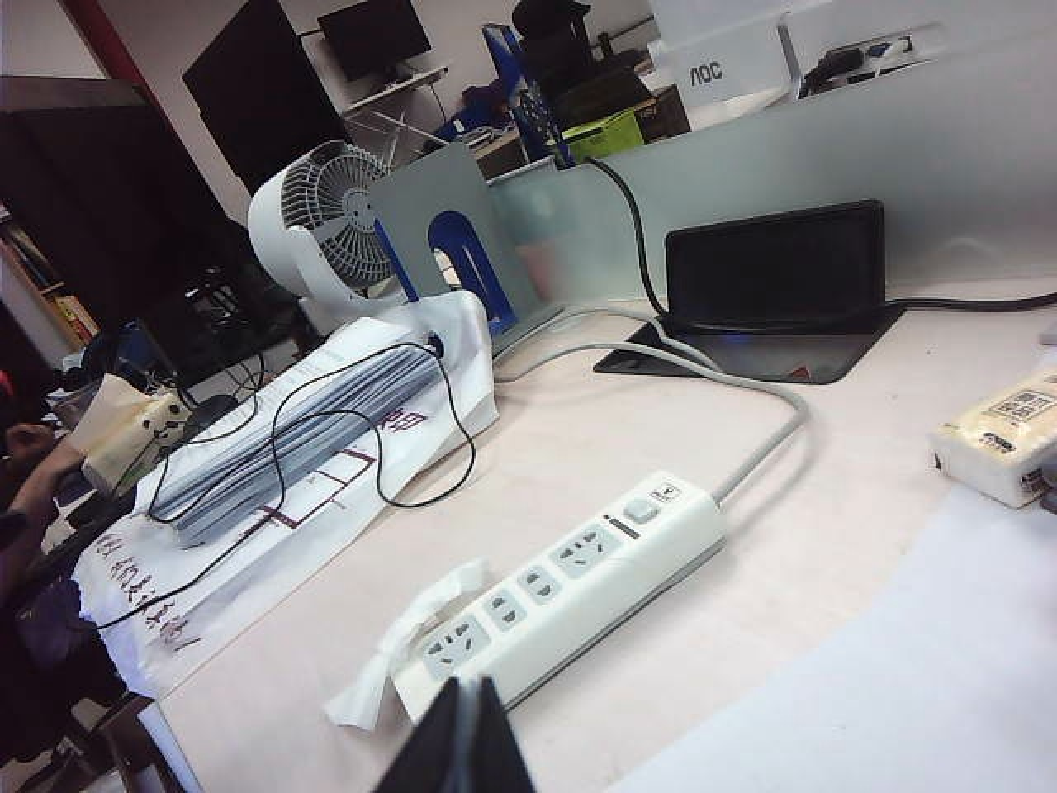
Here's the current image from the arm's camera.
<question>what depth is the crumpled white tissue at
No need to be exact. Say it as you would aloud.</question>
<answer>thirty-nine centimetres</answer>
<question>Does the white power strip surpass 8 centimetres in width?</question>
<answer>no</answer>
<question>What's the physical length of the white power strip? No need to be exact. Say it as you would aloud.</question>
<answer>nineteen centimetres</answer>
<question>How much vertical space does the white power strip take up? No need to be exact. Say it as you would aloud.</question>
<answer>four centimetres</answer>
